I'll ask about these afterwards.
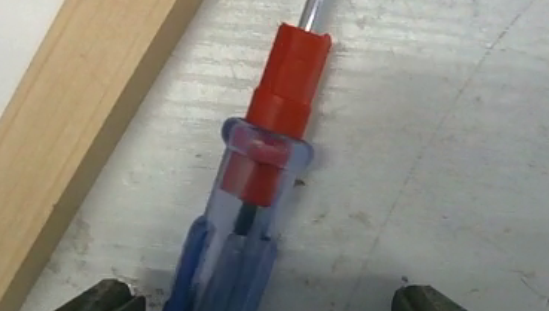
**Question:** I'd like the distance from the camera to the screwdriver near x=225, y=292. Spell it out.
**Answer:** Fourteen centimetres.

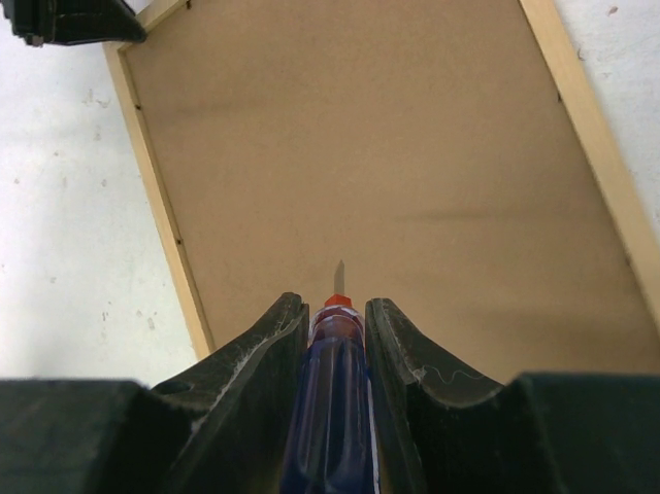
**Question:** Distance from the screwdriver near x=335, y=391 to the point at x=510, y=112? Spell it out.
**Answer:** Twenty-four centimetres.

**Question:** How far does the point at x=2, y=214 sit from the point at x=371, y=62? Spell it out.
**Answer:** Forty-five centimetres.

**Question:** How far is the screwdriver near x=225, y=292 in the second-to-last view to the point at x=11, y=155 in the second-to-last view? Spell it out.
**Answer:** Six centimetres.

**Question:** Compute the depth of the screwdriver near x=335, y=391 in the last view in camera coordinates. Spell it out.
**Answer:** Eleven centimetres.

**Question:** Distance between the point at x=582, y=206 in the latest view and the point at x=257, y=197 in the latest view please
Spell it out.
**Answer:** Twenty-three centimetres.

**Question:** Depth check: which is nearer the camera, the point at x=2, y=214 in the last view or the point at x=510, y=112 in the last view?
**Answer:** The point at x=510, y=112 in the last view.

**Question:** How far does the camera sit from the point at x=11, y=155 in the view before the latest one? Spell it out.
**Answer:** Fifteen centimetres.

